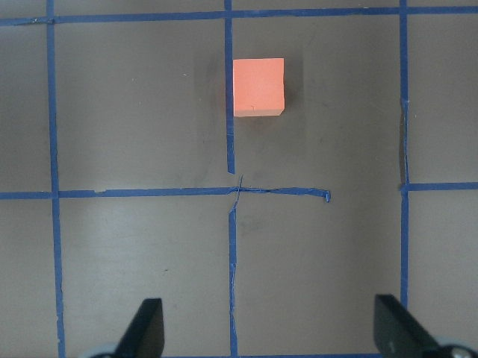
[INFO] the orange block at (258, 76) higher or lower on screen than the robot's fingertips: Higher.
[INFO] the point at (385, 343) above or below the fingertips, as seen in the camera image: Below.
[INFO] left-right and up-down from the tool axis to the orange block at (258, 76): Right by 1 centimetre, then up by 15 centimetres.
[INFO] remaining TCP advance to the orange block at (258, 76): 27 centimetres.
